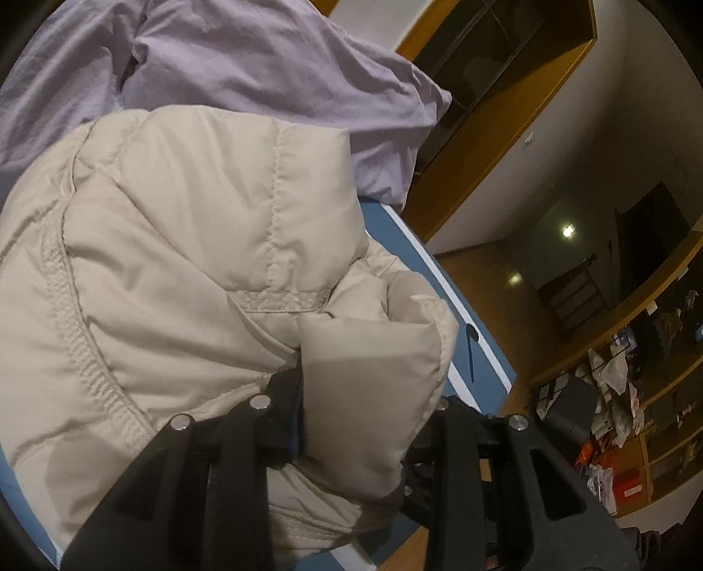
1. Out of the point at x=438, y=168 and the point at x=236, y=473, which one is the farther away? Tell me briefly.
Looks like the point at x=438, y=168.
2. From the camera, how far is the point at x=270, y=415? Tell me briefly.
Close to 7.3 cm.
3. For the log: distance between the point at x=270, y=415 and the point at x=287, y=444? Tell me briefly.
About 1.2 cm, straight-line.
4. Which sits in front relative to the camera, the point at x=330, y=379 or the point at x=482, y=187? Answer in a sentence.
The nearer one is the point at x=330, y=379.
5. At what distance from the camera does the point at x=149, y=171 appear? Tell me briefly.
Approximately 10.1 cm.
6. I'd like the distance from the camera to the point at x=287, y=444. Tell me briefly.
Approximately 6.5 cm.
